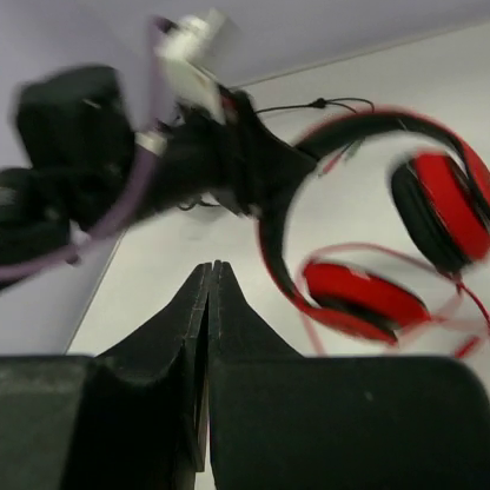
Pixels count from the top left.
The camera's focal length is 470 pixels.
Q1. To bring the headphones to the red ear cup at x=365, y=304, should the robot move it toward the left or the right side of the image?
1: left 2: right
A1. 1

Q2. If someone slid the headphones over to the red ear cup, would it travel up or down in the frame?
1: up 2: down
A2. 2

